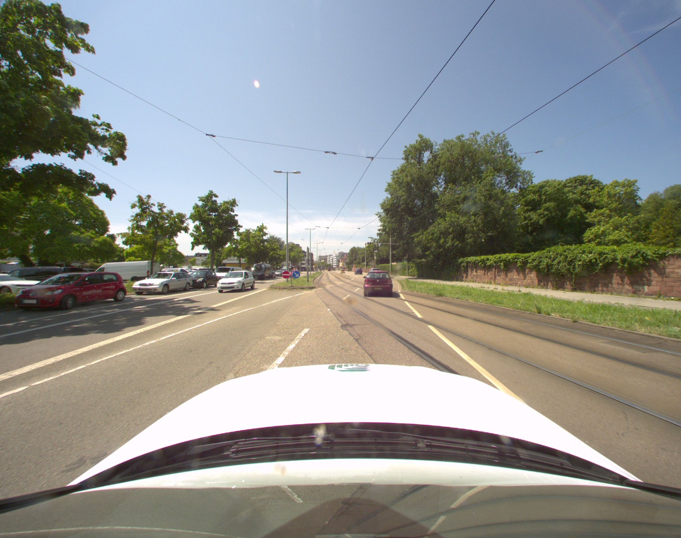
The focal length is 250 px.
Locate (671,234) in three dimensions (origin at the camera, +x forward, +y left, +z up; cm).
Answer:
(4057, -5196, 516)

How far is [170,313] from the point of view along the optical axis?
8700 mm

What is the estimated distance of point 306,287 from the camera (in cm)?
1923

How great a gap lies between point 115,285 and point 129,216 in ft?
26.0

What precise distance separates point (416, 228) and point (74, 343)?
112 ft

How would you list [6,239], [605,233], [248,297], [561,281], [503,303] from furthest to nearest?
[605,233]
[6,239]
[561,281]
[248,297]
[503,303]

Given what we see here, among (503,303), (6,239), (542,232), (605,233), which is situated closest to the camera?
(503,303)

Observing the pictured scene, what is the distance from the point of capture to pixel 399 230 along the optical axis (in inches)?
1381

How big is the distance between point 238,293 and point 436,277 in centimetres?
2476

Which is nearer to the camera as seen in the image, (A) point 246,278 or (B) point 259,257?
(A) point 246,278

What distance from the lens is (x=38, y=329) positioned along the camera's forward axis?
21.9ft

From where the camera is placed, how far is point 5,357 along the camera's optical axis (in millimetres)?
4446

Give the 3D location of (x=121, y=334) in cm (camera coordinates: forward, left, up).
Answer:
(579, 509, -151)

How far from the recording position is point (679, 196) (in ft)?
186

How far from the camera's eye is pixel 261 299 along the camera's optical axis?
12.5 meters

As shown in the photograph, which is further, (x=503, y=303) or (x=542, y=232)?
(x=542, y=232)

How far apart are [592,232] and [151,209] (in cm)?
6766

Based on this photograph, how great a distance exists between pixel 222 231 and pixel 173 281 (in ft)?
40.2

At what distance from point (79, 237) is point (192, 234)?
16190 millimetres

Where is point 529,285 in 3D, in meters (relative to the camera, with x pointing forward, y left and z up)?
(17.90, -12.90, -1.26)

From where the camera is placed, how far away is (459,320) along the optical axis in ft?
23.9

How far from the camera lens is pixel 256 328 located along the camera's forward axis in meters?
6.48
